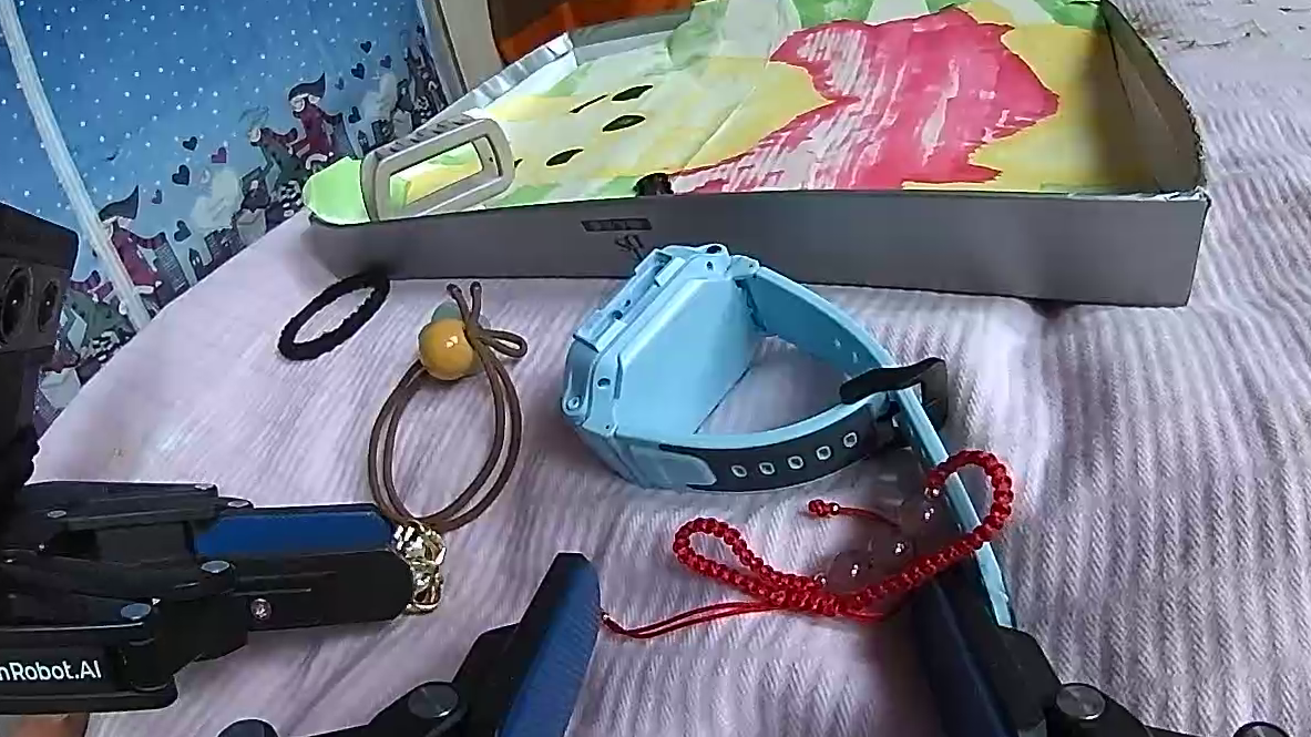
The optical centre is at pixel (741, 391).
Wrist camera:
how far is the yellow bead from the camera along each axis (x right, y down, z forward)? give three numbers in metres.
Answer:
(-0.086, -0.013, 0.181)
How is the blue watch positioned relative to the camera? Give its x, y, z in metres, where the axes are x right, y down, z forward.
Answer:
(-0.019, -0.009, 0.147)
